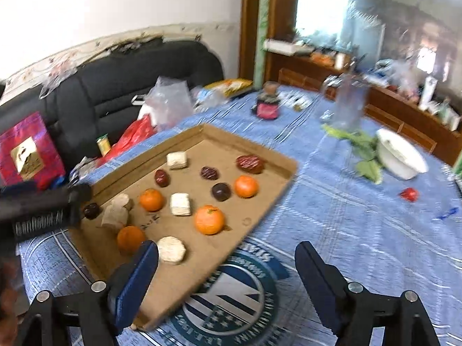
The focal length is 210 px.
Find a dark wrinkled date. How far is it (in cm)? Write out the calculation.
Position in the image: (251, 164)
Endpoints: (236, 159), (263, 167)
Apparent size = √((263 - 236)² + (167 - 159)²) = 28 px
True size ≈ 4.6 cm
Distance = focal length · true size / apparent size = 210 · 4.6 / 28 = 34.5 cm
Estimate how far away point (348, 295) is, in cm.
6.7
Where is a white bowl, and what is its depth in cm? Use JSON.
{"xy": [396, 147], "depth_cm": 39.5}
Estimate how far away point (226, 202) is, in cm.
30.0
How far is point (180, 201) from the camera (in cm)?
26.5
